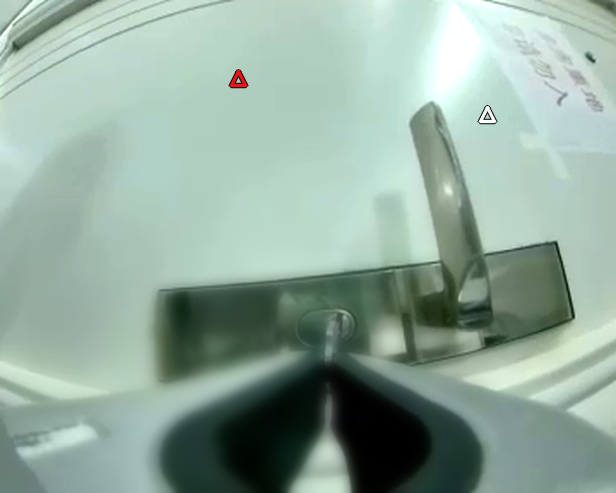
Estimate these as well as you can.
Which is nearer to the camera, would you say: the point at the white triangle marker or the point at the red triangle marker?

the point at the white triangle marker

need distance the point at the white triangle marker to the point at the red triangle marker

0.264 metres

